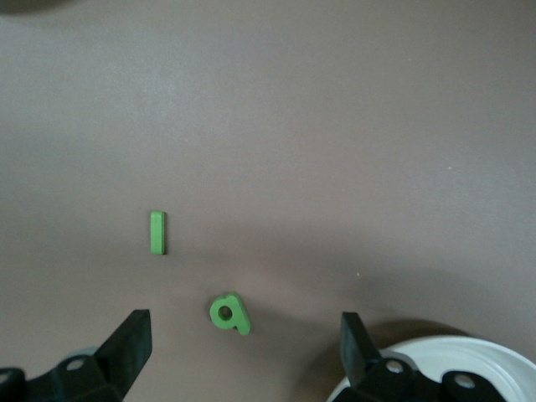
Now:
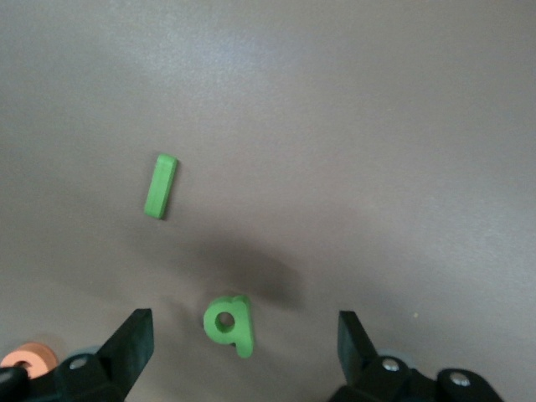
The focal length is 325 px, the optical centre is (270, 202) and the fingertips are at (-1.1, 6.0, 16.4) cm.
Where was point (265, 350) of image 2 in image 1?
[259, 326]
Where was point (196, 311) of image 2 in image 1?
[202, 310]
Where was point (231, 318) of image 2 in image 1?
[228, 309]
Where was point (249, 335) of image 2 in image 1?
[244, 319]
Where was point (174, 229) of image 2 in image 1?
[174, 258]
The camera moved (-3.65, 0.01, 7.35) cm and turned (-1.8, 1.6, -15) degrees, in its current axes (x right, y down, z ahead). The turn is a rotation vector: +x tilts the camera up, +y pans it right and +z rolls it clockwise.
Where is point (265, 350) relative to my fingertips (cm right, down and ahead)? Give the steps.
Same point in image 1: (259, 326)
Lens distortion: small
With the camera's turn undone = (259, 326) rotated by (1.8, -1.6, 15) degrees = (220, 307)
Parallax in x = 220 - 265 = -45 px
Pixels from centre = 220 - 270 = -50 px
Depth = (focal length * move right - pixels from centre * move ahead) / parallax = (325 * (-3.65) - (-50) * 7.35) / (-45) = (-1186.25 - (-367.5)) / (-45) = -818.75 / (-45) = 18.2 cm
Right of the camera = (x - centre x) * depth / focal length = (265 - 270) * 18.2 / 325 = -0.3 cm
Down from the camera = (y - centre y) * depth / focal length = (350 - 202) * 18.2 / 325 = 8.3 cm
From the fingertips = (right, down, depth) - fingertips = (-0.3, 8.3, 18.2) - (-1.1, 6.0, 16.4) = (0.8, 2.3, 1.8) cm
If I closed now, would that point be between the fingertips? no
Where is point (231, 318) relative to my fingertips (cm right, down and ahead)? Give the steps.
Same point in image 1: (228, 309)
Lens distortion: small
With the camera's turn undone = (228, 309) rotated by (1.8, -1.6, 15) degrees = (194, 283)
Parallax in x = 194 - 231 = -37 px
Pixels from centre = 194 - 270 = -76 px
Depth = (focal length * move right - pixels from centre * move ahead) / parallax = (325 * (-3.65) - (-76) * 7.35) / (-37) = (-1186.25 - (-558.6)) / (-37) = -627.65 / (-37) = 17.0 cm
Right of the camera = (x - centre x) * depth / focal length = (231 - 270) * 17.0 / 325 = -2.0 cm
Down from the camera = (y - centre y) * depth / focal length = (318 - 202) * 17.0 / 325 = 6.1 cm
From the fingertips = (right, down, depth) - fingertips = (-2.0, 6.1, 17.0) - (-1.1, 6.0, 16.4) = (-0.9, 0.1, 0.6) cm
If I closed now, would that point be between the fingertips? maybe
